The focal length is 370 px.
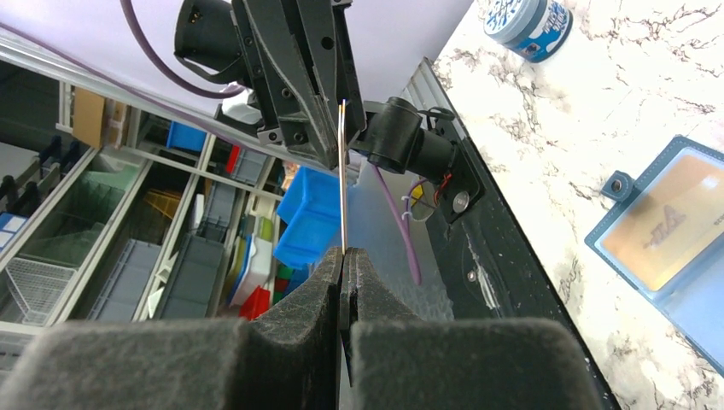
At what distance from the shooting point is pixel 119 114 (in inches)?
80.18

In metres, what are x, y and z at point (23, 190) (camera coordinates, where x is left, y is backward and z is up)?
(1.986, -2.128, 0.097)

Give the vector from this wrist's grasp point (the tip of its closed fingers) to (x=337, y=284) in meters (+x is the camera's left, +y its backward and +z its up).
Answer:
(0.001, 0.045, -0.003)

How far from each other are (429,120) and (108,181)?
96.02 inches

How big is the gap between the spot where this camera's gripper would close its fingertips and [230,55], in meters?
0.229

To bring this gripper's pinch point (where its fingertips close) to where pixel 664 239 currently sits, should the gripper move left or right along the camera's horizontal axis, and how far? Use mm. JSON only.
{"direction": "right", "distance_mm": 215}

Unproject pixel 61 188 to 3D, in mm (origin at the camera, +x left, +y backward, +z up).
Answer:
(1742, -2097, 110)

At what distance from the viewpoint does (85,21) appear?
0.615 m

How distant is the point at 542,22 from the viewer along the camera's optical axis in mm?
392

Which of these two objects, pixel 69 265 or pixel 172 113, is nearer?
pixel 172 113

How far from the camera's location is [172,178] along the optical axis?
259.3 centimetres

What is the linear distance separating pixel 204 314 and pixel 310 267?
1.148 meters

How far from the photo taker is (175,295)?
72.84 inches

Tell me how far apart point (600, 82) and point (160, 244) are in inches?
94.58

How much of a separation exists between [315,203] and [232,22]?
544 mm

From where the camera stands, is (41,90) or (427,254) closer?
(427,254)

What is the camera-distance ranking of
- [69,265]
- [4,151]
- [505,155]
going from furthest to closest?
[4,151] > [69,265] > [505,155]

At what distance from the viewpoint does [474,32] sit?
1.931ft

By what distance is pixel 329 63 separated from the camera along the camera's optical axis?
217 millimetres

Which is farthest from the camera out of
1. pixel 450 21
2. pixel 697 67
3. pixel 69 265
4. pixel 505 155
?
pixel 69 265

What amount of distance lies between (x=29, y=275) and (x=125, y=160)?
93.5cm

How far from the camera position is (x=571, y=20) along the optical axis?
0.403 m

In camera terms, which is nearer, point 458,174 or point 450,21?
point 458,174

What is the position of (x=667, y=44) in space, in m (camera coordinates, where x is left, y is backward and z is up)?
(-0.250, -0.302, 0.134)

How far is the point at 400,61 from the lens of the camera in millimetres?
731

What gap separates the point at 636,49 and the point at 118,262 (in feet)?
7.582

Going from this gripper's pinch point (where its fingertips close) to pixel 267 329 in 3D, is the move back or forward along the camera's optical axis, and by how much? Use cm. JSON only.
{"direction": "back", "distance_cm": 8.1}
